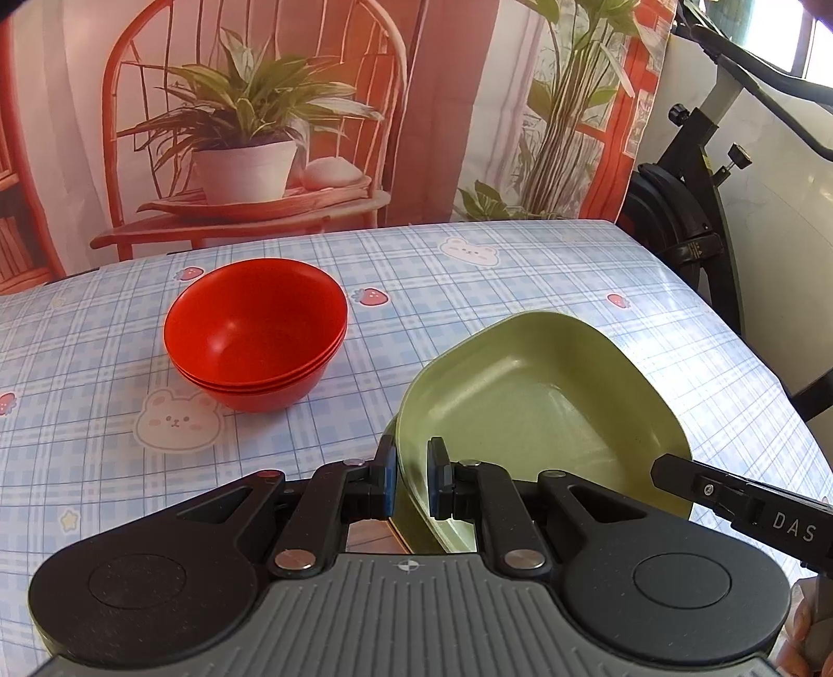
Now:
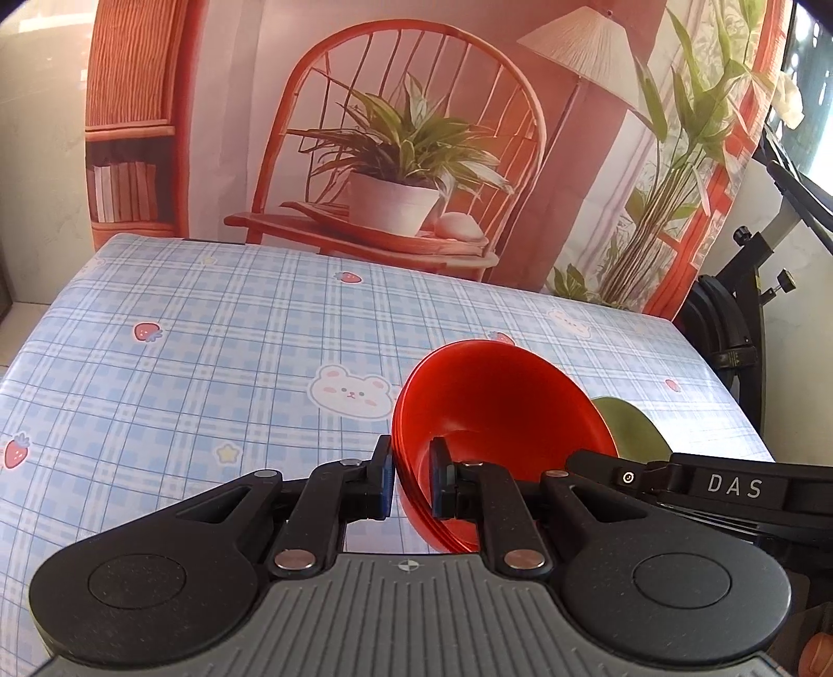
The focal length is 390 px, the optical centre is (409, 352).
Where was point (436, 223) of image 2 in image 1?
[302, 177]
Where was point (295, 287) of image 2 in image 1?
[132, 305]
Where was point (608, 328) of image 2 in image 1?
[525, 247]
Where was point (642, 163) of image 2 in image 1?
[536, 51]
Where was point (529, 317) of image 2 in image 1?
[411, 258]
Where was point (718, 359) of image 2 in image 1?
[677, 253]
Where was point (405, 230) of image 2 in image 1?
[270, 194]
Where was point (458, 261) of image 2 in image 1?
[342, 210]
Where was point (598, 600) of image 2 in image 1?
on the gripper
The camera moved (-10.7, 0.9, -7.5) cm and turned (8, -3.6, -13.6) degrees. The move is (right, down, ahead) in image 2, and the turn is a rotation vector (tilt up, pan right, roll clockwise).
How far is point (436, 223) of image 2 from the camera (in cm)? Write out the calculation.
In image 1: (302, 177)
Lens distortion: too large to triangulate
Depth by eye ≈ 60.2 cm
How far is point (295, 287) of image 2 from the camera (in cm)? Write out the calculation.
In image 1: (132, 305)
Lens distortion: too large to triangulate
Depth by eye ≈ 39.0 cm
